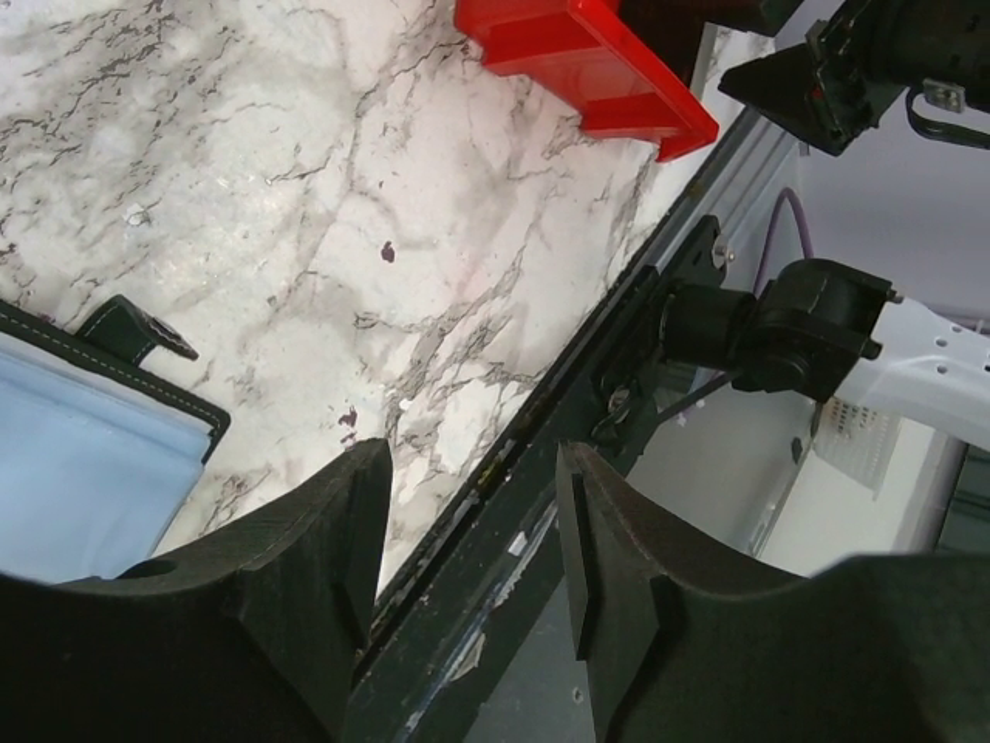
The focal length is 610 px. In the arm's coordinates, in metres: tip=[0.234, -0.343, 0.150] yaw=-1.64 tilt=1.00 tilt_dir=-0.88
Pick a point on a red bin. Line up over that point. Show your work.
Red bin: at (573, 45)
Going straight down, the gripper lands at: (228, 369)
Gap right in the image ≈ 0.126 m
Gap up in the image ≈ 0.127 m
Image right, in the arm's axes = (cos(yaw), sin(yaw)) = (cos(-1.64), sin(-1.64)) = (-0.069, -0.998)
Image up, in the arm's axes = (-sin(yaw), cos(yaw)) = (0.998, -0.069)
Move = gap right × image right + gap up × image up = 0.126 × (-0.069, -0.998) + 0.127 × (0.998, -0.069) = (0.118, -0.135) m
Goal = tip + move = (0.234, -0.343) + (0.118, -0.135) = (0.352, -0.478) m
Distance to move = √(0.118² + (-0.135)²) = 0.179 m
Lined up before moving (within 0.02 m)? 0.179 ≥ 0.02, so no
